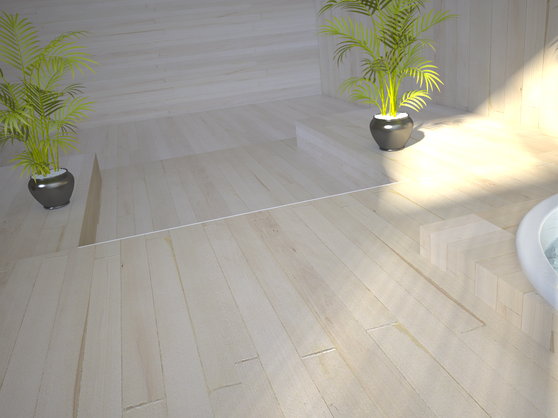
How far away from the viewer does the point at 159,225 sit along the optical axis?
130 inches

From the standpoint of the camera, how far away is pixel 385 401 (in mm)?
1342

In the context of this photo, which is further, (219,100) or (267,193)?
(219,100)

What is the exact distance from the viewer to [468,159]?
10.3ft

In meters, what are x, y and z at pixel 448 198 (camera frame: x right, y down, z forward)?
(0.87, -0.05, 2.57)

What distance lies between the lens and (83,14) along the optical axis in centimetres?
637

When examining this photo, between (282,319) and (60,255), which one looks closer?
(282,319)

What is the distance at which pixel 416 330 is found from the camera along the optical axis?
1.60 metres

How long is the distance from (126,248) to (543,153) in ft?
8.31

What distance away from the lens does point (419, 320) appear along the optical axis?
1650mm

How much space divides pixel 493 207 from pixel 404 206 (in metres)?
0.42

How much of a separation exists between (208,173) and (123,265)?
7.08 ft

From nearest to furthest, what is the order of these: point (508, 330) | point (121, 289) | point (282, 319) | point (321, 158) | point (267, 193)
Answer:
point (508, 330), point (282, 319), point (121, 289), point (267, 193), point (321, 158)

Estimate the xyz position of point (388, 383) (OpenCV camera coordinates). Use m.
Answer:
(0.30, 0.48, 1.40)

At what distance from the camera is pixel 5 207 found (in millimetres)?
3134

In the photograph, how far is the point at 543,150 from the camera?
10.3ft

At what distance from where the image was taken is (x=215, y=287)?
6.45ft

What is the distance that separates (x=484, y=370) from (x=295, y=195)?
2.30 meters

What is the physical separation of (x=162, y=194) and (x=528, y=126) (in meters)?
2.85

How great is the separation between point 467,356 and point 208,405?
75cm

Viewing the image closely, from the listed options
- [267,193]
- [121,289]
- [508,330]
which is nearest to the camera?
[508,330]

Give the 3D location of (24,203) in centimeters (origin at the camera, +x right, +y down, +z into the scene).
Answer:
(-161, -3, 316)

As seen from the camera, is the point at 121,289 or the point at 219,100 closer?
the point at 121,289
